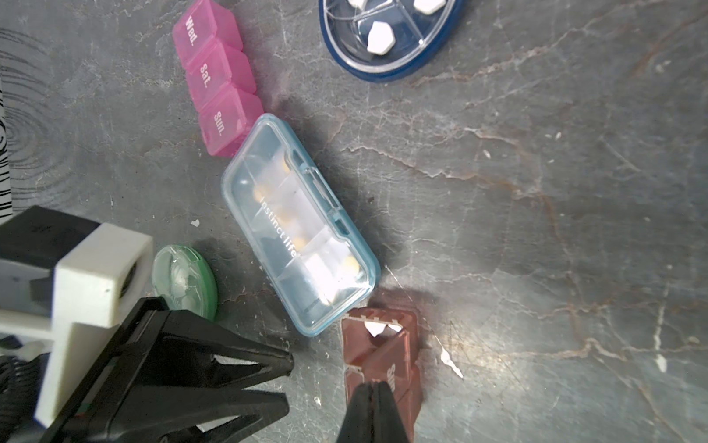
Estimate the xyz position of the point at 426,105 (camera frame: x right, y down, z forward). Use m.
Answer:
(0.036, -0.053, 0.146)

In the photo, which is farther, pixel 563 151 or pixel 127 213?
pixel 127 213

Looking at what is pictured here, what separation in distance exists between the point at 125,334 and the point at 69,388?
0.120 ft

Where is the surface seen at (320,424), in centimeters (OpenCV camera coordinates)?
(-2.3, 13.4, 20.6)

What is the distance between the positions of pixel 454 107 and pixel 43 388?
220mm

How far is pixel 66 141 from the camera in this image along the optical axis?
1.227 ft

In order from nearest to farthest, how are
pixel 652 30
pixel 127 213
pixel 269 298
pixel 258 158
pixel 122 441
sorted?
pixel 652 30, pixel 122 441, pixel 258 158, pixel 269 298, pixel 127 213

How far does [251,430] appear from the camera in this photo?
176 millimetres

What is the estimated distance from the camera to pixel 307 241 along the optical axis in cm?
17.4

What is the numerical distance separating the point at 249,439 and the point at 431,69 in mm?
293

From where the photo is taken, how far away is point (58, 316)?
123 millimetres

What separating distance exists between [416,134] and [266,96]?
0.110 metres

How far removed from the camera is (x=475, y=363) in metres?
0.146

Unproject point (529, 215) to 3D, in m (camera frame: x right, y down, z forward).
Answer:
(0.078, -0.003, 0.127)

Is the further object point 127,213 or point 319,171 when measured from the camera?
point 127,213

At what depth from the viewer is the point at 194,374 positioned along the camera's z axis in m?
0.193

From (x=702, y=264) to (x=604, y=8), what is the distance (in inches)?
3.77

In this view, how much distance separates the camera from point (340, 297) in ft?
0.535

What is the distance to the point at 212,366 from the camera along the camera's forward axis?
207 millimetres

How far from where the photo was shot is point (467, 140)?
13.7 cm

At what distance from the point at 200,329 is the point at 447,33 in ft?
0.664

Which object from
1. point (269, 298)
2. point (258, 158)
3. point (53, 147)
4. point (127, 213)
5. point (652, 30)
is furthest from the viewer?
point (53, 147)
